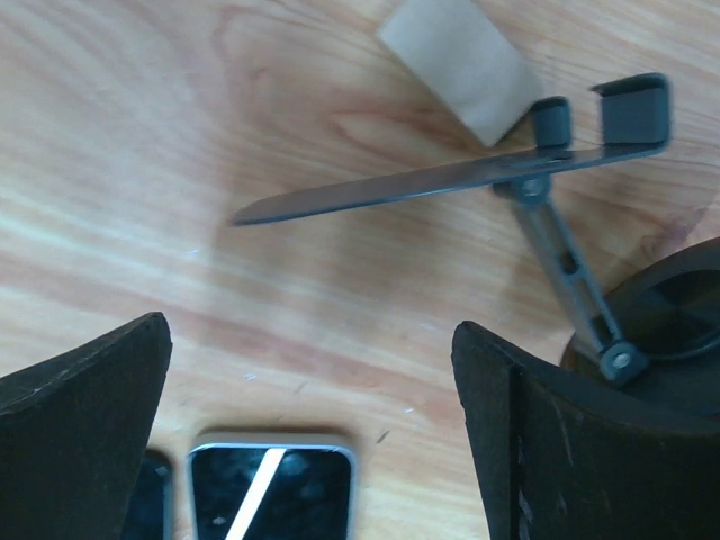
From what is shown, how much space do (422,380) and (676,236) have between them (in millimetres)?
112

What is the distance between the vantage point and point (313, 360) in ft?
0.638

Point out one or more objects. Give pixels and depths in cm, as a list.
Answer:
- beige block (464,61): 14.6 cm

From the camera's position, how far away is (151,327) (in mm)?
131

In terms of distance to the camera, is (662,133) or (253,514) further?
(253,514)

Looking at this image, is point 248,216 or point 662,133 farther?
point 248,216

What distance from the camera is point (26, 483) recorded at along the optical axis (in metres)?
0.078

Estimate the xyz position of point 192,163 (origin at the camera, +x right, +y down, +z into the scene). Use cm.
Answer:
(-5.7, -3.6, 16.1)

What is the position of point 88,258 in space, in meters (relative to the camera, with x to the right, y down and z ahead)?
(-0.099, -0.004, 0.169)

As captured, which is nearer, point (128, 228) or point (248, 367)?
point (128, 228)

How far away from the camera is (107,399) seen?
0.106 metres

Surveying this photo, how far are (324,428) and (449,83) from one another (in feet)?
0.475

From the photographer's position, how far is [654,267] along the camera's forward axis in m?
0.173

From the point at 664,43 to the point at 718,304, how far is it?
0.285ft

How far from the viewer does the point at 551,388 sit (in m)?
0.089

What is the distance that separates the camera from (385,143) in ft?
0.543

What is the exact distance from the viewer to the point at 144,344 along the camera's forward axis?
0.414 feet

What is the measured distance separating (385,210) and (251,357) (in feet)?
0.258
